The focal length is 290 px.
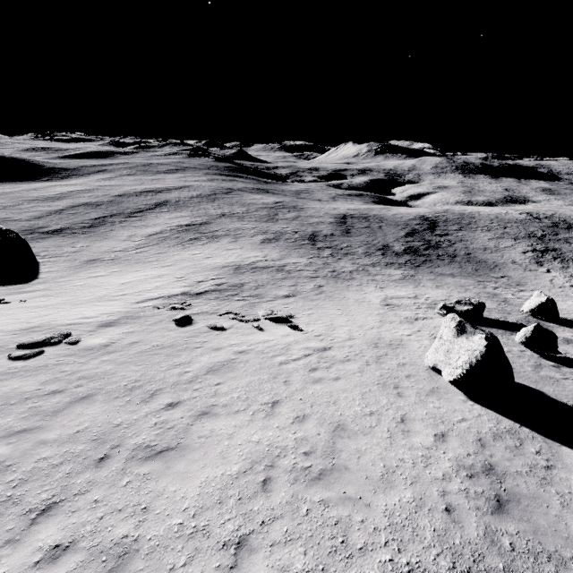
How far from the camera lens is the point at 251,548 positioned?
213 inches

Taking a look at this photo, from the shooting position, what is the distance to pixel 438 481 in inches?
276

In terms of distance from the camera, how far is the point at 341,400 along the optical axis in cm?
979

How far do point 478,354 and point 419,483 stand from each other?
208 inches

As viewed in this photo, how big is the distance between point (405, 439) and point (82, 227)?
63.2 m

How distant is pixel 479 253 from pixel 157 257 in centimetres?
4890

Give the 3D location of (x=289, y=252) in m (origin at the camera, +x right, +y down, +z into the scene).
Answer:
(0.43, -4.61, 39.31)

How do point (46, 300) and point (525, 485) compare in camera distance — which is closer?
point (525, 485)

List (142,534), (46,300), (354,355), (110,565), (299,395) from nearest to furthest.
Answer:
(110,565) → (142,534) → (299,395) → (354,355) → (46,300)

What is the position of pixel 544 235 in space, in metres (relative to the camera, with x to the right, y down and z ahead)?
(50.66, -10.10, 56.19)

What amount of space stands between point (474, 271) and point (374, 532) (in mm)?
42535

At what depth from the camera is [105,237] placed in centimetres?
4869

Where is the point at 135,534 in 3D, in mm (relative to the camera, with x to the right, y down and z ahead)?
(-2904, 4783, 5516)

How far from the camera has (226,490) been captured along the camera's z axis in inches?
255

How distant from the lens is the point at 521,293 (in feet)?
109

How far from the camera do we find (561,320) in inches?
932

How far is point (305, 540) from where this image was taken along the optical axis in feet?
18.4

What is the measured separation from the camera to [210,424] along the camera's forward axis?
27.7 ft

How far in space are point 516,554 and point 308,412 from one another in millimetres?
5329

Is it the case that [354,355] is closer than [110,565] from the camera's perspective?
No

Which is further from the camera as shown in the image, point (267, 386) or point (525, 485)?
point (267, 386)

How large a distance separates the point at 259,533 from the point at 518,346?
17268 mm

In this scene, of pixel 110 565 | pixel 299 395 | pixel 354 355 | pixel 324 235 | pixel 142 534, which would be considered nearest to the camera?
pixel 110 565
